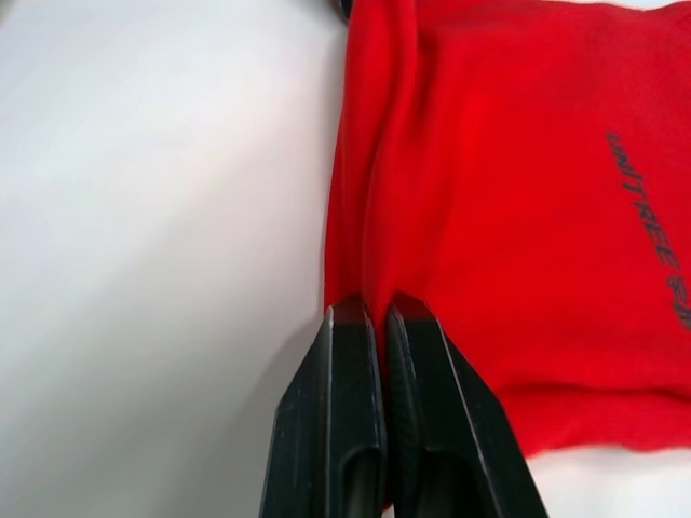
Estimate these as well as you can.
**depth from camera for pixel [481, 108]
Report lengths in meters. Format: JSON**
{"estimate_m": 0.140}

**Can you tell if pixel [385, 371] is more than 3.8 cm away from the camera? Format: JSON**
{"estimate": true}

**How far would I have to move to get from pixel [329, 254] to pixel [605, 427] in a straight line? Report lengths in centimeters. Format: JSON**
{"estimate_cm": 7.9}

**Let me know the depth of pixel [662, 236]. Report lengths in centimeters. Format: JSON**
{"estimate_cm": 13.0}

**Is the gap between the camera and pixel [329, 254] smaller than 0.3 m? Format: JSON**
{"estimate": true}

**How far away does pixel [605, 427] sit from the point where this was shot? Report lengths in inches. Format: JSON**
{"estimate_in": 3.9}

